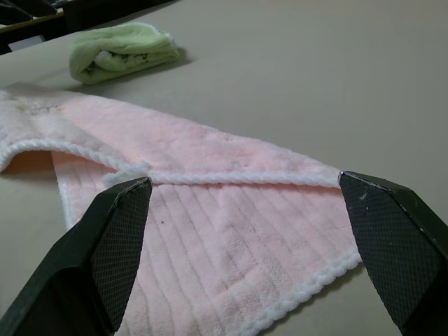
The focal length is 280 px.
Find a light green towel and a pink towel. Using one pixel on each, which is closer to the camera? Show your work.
Light green towel: at (105, 54), depth ≈ 42.0 cm
Pink towel: at (248, 234), depth ≈ 19.1 cm
Depths: 19.1 < 42.0
Answer: pink towel
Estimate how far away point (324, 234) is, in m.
0.182
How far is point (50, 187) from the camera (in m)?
0.267
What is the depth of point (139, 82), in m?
0.433
